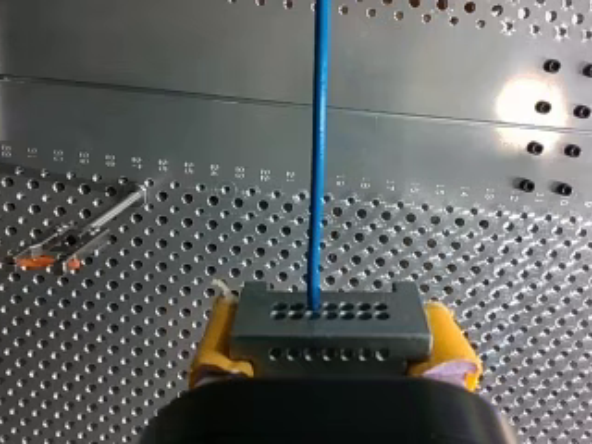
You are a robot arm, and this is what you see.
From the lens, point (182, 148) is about 438 millimeters away.
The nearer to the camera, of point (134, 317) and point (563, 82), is point (563, 82).
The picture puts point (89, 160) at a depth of 443 millimeters.
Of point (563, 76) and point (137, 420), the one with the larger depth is point (137, 420).
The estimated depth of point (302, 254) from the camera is 459 millimeters.
